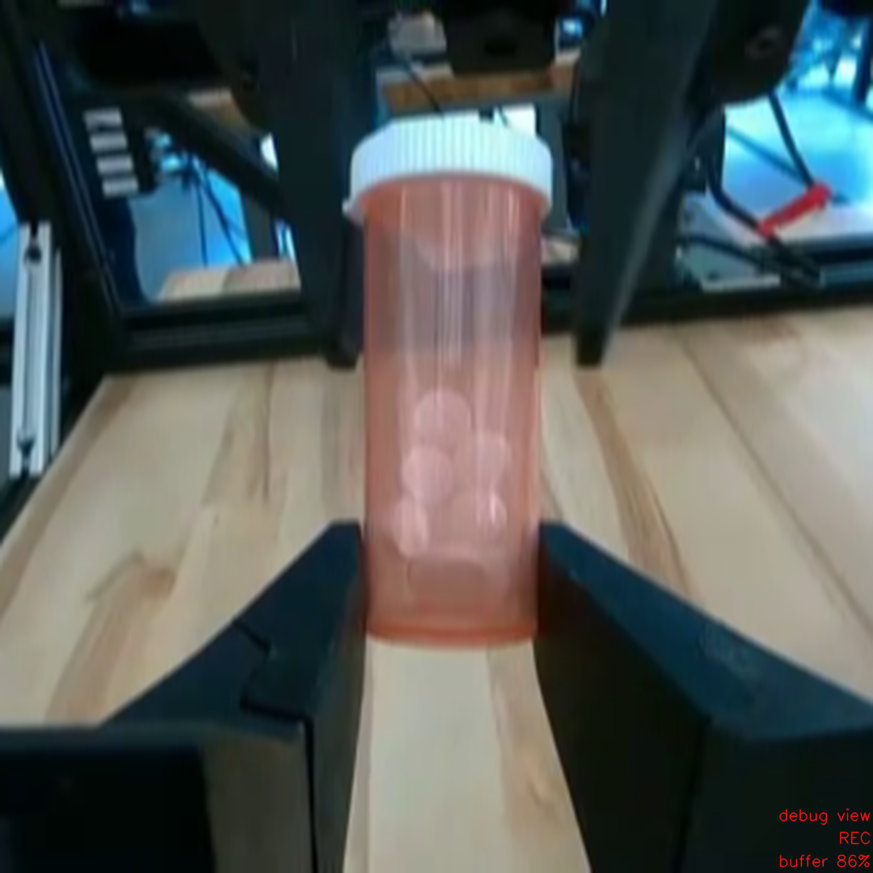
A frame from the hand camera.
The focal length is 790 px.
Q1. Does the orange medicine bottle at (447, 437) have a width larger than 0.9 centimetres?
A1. yes

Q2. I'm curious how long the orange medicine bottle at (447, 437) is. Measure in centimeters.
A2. 5.5

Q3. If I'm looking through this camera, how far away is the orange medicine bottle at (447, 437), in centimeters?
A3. 9.2

